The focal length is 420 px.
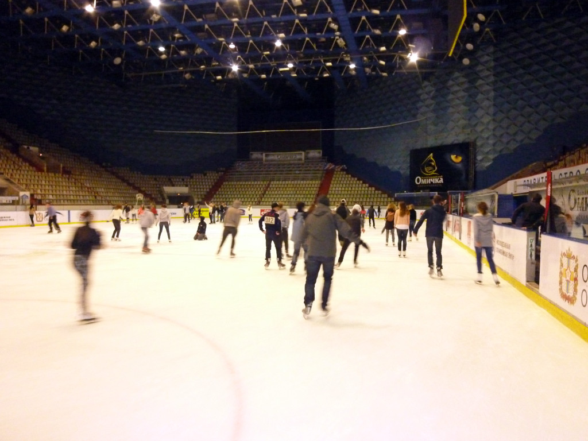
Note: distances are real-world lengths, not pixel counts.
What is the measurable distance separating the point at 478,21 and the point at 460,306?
20.0 meters

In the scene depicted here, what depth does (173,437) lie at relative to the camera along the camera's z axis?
232 cm

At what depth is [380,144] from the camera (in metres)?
29.7

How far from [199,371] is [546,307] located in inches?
174

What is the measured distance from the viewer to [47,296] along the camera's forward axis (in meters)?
5.92

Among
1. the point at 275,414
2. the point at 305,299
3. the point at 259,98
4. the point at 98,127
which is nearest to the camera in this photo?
the point at 275,414

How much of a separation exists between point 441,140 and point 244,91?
1620 cm

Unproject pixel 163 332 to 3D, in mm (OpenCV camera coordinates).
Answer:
(-1324, 1132, 4293)

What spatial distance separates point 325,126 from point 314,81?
12.1ft

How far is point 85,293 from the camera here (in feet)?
15.4

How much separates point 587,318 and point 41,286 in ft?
23.7

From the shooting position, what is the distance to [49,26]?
70.6ft

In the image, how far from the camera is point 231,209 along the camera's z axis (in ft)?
32.1

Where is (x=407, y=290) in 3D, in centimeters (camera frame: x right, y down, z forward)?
(174, 108, 649)

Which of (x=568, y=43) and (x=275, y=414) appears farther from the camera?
(x=568, y=43)

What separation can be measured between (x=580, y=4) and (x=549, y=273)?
1937 cm

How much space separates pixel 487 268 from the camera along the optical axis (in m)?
8.59

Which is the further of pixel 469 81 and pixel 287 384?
pixel 469 81

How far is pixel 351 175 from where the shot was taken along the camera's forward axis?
31984 mm

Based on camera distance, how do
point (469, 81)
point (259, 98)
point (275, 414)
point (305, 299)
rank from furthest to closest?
1. point (259, 98)
2. point (469, 81)
3. point (305, 299)
4. point (275, 414)

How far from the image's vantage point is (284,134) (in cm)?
3494

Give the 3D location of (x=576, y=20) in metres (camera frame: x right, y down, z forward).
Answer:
(13.10, -9.29, 19.67)

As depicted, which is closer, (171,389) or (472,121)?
(171,389)
